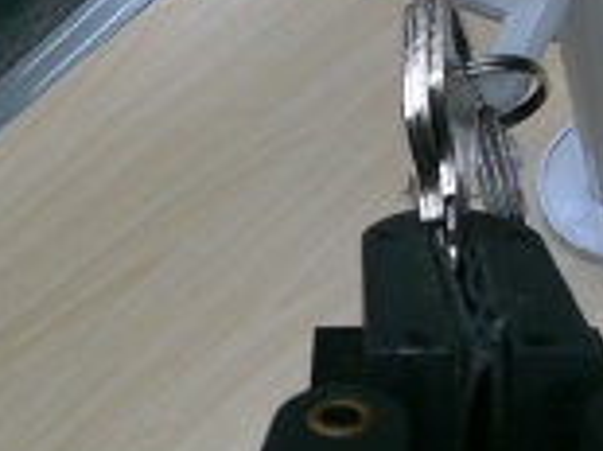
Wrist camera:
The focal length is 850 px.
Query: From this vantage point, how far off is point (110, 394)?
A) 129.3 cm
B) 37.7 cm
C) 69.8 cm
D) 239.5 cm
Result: B) 37.7 cm
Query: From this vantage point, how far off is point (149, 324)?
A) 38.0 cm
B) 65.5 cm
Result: A) 38.0 cm
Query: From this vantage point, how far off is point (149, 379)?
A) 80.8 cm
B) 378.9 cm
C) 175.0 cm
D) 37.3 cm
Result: D) 37.3 cm
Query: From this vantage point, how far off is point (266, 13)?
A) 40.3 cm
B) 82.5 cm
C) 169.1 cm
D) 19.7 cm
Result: A) 40.3 cm
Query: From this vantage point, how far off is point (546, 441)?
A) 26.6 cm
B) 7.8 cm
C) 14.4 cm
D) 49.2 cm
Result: B) 7.8 cm
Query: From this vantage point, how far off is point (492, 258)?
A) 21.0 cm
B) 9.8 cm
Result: B) 9.8 cm
